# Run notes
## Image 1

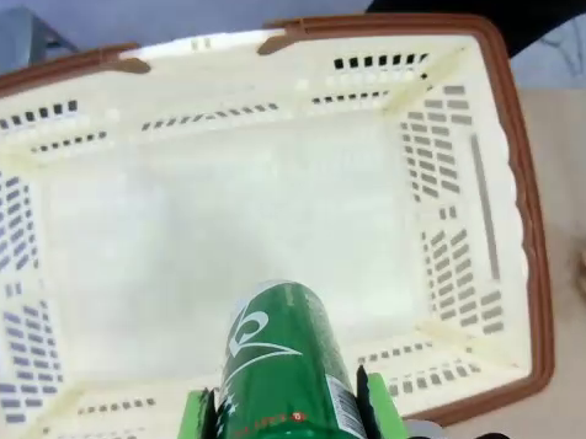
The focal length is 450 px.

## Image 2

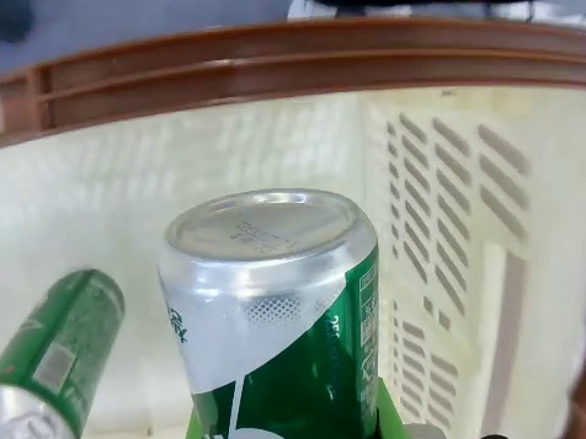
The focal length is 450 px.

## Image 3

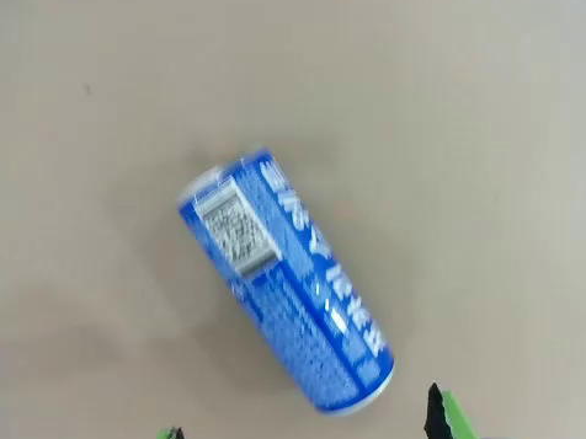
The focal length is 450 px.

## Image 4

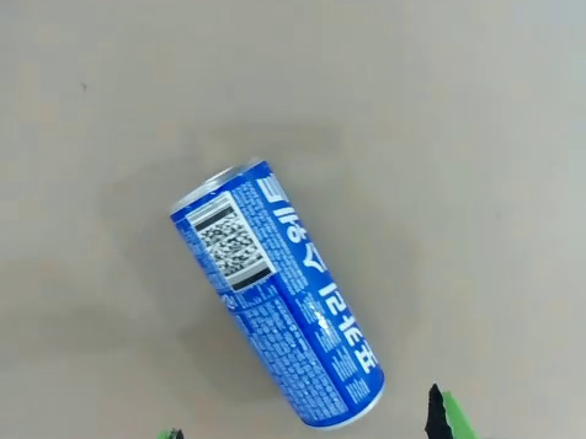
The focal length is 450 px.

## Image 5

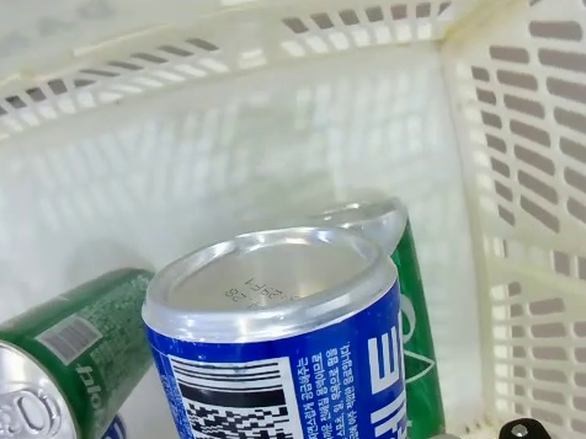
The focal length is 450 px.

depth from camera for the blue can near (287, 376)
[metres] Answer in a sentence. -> Its depth is about 0.075 meters.
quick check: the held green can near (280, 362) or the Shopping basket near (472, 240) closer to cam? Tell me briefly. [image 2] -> The held green can, I think.
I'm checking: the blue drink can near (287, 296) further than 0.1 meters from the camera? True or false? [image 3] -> true
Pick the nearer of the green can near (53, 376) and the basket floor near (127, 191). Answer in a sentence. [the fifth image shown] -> It's the green can.
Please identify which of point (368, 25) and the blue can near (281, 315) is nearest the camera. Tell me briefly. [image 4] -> The blue can near (281, 315), it seems.
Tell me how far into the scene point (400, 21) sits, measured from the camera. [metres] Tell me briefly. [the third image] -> Roughly 0.272 meters.
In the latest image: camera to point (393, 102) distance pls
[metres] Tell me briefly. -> Looks like 0.240 meters.
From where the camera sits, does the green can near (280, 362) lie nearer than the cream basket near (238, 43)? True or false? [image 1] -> true
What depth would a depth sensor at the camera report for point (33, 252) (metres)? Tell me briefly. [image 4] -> Maybe 0.206 meters.
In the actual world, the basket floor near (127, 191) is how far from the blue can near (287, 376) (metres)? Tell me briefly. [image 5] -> Straight line: 0.183 meters.
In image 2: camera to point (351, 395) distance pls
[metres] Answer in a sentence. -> Point (351, 395) sits about 0.089 meters away.
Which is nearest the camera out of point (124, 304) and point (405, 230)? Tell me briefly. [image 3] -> Looks like point (124, 304).
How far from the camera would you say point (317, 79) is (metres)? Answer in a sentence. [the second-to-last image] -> It's about 0.243 meters away.
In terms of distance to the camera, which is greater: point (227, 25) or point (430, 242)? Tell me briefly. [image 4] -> Point (430, 242), by depth.
